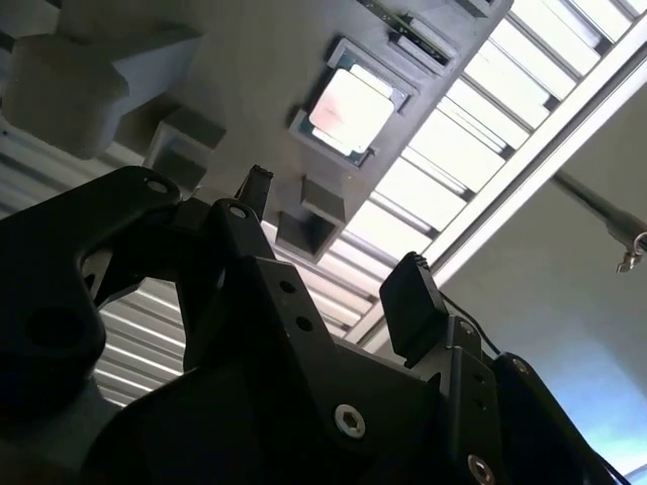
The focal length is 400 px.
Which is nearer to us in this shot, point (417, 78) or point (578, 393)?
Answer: point (417, 78)
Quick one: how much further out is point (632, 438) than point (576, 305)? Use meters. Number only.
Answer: 0.469
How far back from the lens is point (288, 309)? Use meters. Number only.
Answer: 0.078
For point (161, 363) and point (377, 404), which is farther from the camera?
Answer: point (161, 363)
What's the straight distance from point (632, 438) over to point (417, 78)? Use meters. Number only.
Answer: 2.447
